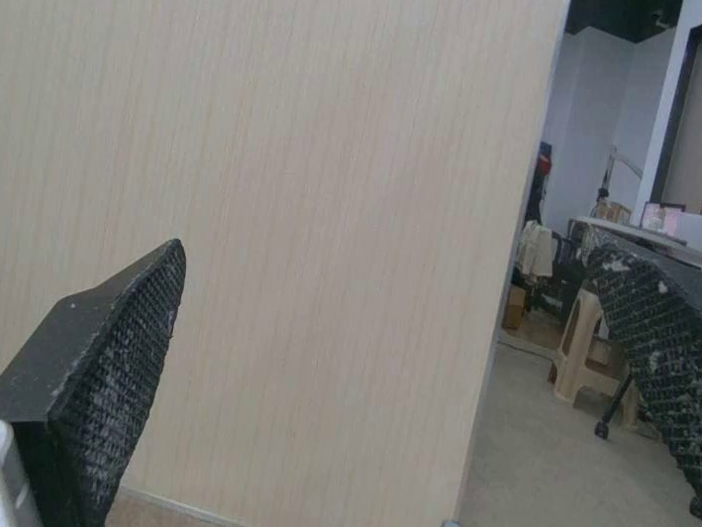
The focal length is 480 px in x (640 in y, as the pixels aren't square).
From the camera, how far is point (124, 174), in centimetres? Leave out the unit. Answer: 74.5
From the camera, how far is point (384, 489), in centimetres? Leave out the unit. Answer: 86.9
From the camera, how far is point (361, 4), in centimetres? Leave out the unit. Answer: 68.4
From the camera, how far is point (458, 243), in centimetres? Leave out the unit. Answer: 76.7
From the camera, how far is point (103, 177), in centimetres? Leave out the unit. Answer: 74.9
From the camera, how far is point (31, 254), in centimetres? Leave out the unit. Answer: 78.7
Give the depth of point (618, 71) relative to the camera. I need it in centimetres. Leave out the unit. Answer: 525.5
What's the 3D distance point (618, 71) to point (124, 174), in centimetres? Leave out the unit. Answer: 577.3
